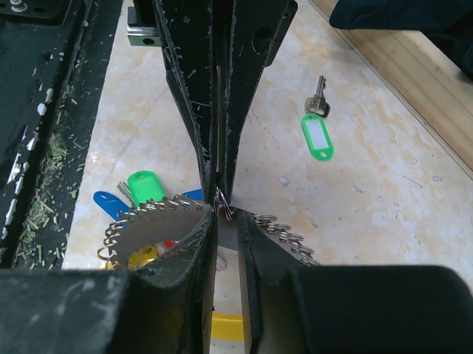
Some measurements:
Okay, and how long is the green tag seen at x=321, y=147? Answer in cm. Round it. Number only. 5
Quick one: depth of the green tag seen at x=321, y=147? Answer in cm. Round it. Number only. 26
